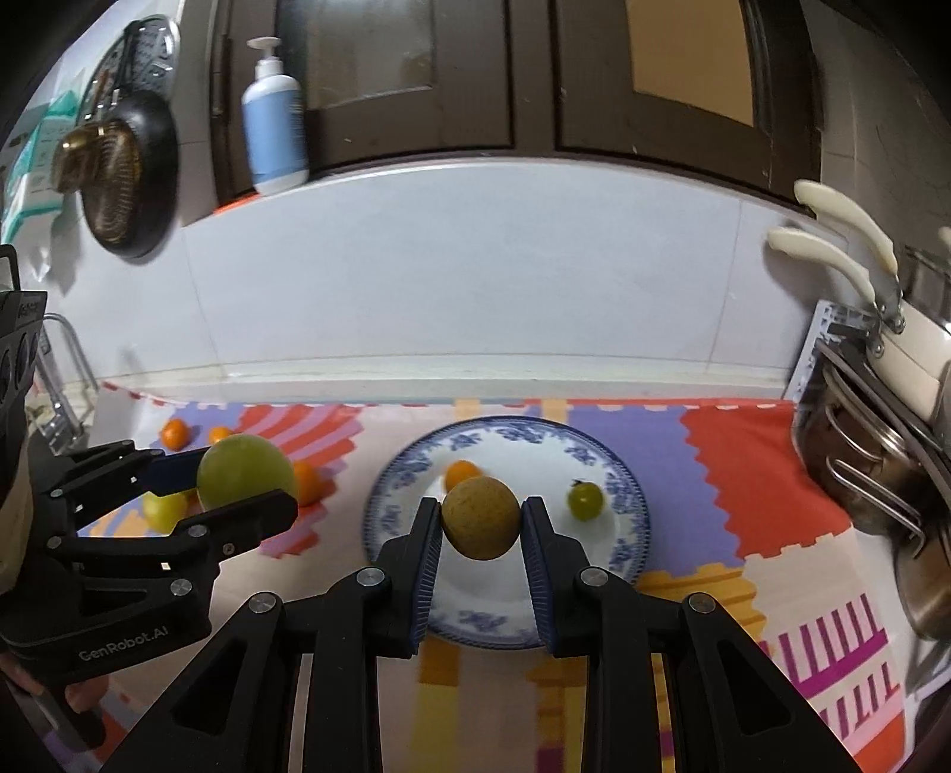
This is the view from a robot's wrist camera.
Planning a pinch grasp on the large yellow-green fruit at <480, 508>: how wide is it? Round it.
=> 0.02 m
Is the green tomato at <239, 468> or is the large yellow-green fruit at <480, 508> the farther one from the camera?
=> the green tomato
